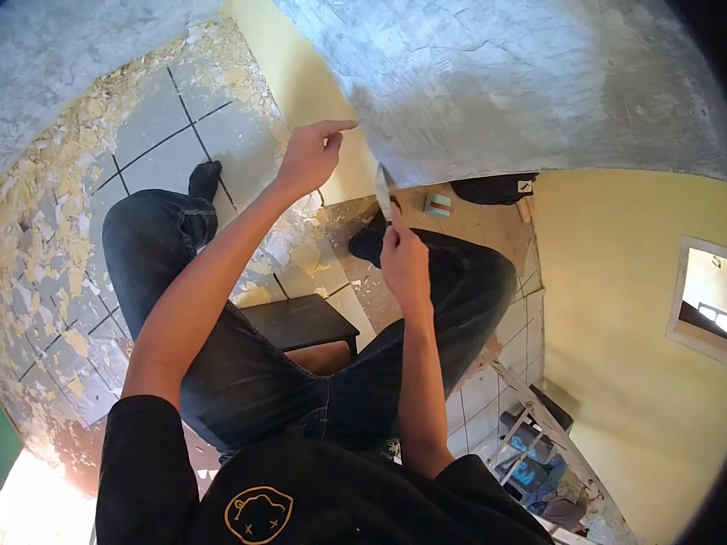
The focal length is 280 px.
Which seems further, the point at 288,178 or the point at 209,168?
the point at 209,168

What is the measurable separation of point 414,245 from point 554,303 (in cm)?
140.3

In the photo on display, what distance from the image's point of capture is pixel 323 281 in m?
0.89

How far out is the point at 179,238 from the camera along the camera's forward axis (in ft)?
0.91

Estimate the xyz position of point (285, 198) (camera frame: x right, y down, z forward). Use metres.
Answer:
(-0.087, -0.084, 0.300)

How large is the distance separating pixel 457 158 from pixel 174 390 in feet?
1.34

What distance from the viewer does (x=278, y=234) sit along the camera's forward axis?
0.81 m

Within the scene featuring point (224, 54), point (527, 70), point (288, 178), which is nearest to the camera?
point (527, 70)

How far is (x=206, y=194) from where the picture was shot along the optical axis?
0.69m

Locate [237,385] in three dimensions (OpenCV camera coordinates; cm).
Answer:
(-17.6, 16.0, 34.4)

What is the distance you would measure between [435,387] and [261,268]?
2.080 ft

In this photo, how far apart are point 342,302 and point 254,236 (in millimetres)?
653

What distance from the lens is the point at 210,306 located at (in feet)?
0.89

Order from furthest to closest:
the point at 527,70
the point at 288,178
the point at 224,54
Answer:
1. the point at 224,54
2. the point at 288,178
3. the point at 527,70

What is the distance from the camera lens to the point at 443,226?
3.433ft

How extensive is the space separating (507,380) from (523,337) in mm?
584

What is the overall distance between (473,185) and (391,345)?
2.551 feet

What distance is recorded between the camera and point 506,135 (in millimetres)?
225

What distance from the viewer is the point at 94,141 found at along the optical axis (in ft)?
1.60

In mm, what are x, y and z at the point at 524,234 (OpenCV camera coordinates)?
(829, -193, 1252)

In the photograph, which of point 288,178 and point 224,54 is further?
point 224,54

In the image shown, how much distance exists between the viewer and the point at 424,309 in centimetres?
35.7
